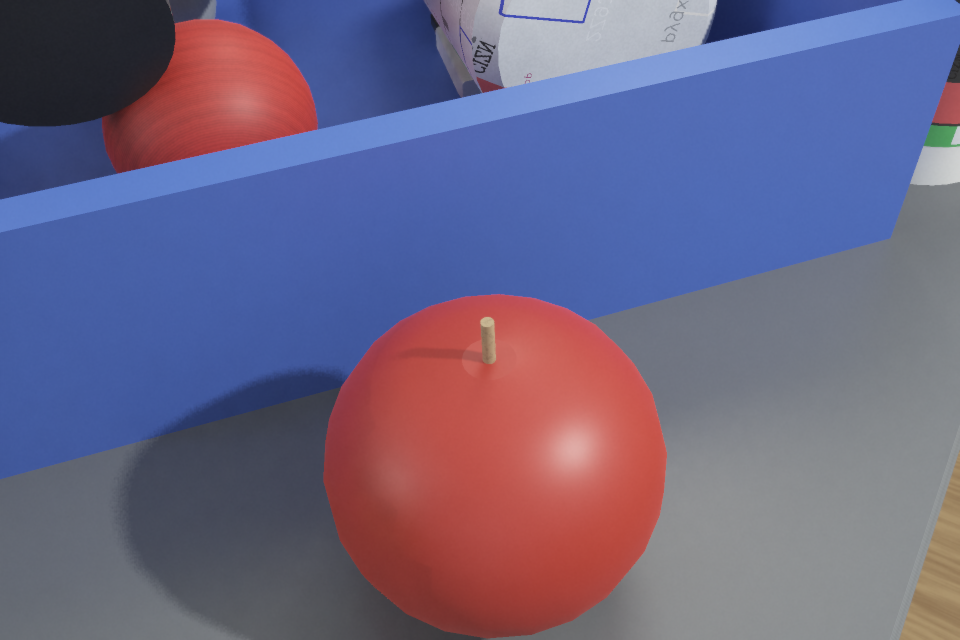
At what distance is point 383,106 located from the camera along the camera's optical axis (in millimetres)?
349

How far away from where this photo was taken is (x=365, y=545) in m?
0.185

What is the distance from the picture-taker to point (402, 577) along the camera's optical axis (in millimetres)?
182

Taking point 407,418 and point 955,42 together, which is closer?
point 407,418

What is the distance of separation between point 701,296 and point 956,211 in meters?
0.090

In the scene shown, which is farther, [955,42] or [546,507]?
[955,42]

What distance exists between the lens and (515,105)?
0.223 meters

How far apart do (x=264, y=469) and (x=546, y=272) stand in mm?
89

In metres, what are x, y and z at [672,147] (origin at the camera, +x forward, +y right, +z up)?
(0.242, 0.048, 0.043)

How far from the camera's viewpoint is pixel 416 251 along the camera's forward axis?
240mm

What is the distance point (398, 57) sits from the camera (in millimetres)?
371

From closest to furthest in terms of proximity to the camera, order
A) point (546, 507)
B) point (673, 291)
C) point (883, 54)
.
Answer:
point (546, 507), point (883, 54), point (673, 291)

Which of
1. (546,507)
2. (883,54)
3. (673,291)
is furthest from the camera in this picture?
(673,291)

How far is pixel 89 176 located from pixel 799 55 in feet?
0.749

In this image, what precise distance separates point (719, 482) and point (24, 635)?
16.5 cm

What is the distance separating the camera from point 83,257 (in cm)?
21.0

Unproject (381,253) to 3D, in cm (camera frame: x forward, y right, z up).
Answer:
(23.6, -2.4, 1.6)

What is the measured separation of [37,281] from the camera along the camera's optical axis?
0.692 ft

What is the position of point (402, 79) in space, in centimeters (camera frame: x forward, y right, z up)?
(36.1, -2.9, 8.9)

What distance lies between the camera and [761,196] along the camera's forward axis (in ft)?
0.869

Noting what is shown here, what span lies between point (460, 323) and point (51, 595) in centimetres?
11.9

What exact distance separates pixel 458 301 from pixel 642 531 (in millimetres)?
59

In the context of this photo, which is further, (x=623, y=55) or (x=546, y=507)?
(x=623, y=55)
